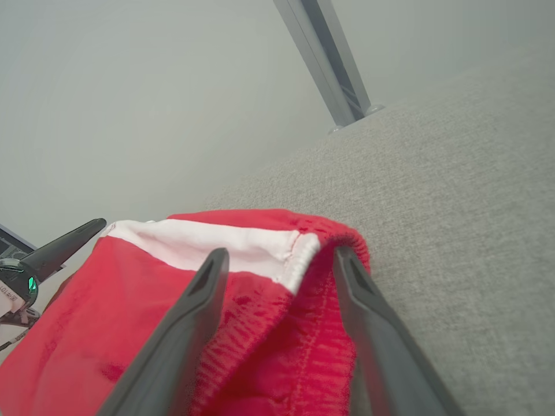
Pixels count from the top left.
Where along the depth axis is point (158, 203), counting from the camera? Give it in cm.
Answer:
71.1 centimeters
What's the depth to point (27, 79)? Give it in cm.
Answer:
55.6 centimeters
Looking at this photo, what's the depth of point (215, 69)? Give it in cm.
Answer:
51.1 centimeters
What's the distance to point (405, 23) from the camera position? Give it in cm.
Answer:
44.1 centimeters
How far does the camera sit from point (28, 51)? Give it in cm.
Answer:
52.4 centimeters
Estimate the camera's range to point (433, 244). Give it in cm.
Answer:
11.4 centimeters
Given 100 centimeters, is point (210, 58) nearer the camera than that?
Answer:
yes
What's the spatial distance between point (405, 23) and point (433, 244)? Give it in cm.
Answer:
45.6 centimeters
